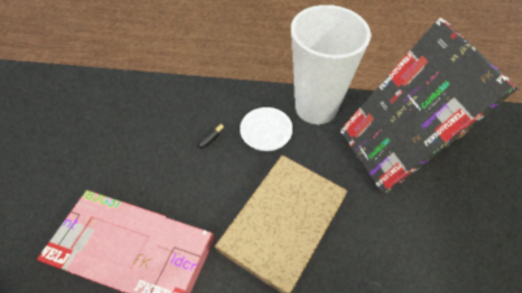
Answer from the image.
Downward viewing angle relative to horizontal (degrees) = 57
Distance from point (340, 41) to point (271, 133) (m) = 0.128
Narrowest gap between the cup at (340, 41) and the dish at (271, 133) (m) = 0.018
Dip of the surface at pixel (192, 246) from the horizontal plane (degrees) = 0
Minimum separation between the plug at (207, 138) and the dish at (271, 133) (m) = 0.022
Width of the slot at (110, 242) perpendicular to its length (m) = 0.032
